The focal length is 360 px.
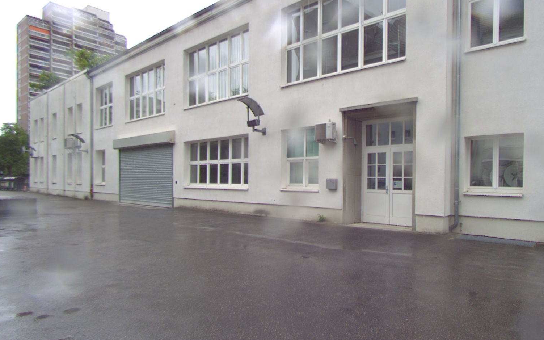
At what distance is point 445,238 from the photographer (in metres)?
8.77

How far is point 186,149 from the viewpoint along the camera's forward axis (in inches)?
704

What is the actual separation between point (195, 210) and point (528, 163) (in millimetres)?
12125

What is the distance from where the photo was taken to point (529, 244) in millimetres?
7966

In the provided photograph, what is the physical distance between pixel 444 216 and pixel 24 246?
9997mm

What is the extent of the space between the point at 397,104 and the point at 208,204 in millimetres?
9507

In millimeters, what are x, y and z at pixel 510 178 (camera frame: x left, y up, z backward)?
(-6310, -219, -9160)

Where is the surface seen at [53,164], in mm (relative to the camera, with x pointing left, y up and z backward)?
(18785, 459, -32274)

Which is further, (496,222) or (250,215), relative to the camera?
(250,215)

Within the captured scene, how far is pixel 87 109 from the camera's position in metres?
26.3

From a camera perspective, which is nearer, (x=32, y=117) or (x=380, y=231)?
(x=380, y=231)

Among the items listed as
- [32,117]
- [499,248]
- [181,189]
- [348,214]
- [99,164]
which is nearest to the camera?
[499,248]

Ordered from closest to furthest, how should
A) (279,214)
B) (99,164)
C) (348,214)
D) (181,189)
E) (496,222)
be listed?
(496,222), (348,214), (279,214), (181,189), (99,164)

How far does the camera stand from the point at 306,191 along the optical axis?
12.2 meters

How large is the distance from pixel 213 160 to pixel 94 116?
13772 mm

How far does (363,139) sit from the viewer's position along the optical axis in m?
11.7

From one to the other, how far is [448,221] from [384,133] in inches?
194

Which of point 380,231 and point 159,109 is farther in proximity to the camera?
point 159,109

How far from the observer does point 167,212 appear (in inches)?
594

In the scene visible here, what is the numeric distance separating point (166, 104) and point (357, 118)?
1113 centimetres

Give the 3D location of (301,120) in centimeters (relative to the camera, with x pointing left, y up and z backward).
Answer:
(-102, 164, -1240)

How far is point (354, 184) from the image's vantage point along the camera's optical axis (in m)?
11.4

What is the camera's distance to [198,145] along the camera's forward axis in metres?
17.4
